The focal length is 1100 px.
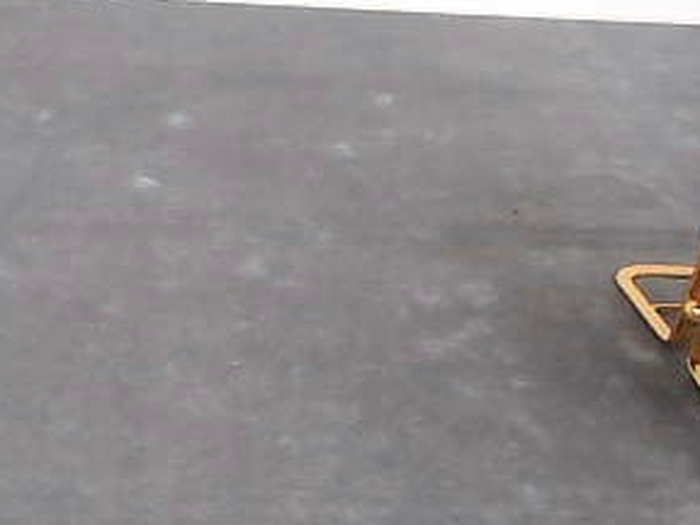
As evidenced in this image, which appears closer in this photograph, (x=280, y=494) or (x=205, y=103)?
(x=280, y=494)

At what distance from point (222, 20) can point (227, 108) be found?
14.1cm

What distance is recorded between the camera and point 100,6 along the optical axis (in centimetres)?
67.4

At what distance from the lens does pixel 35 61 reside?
1.887ft

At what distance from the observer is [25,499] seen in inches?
11.31

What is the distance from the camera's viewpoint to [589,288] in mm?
433

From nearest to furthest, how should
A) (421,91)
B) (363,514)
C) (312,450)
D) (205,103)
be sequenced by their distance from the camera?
(363,514) < (312,450) < (205,103) < (421,91)

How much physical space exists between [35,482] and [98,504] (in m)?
0.02

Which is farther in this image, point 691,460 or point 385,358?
point 385,358

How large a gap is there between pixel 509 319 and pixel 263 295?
0.09 meters

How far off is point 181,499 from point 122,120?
268 mm

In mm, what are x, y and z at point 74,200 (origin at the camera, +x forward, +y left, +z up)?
(443, 112, 25)

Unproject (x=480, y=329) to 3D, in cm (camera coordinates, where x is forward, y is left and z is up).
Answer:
(39.7, -4.6, -2.4)

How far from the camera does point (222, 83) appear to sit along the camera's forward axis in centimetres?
58.0

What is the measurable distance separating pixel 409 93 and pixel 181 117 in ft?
0.43

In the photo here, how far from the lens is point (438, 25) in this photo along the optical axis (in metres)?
0.71

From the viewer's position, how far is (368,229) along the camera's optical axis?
1.486 feet

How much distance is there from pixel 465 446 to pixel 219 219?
0.518 ft

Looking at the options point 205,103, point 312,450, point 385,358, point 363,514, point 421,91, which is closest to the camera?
point 363,514

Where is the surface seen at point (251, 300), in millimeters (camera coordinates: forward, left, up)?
(394, 35, -13)

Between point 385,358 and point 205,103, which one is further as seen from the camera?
point 205,103

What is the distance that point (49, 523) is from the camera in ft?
0.92

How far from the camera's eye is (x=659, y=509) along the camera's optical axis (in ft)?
1.06
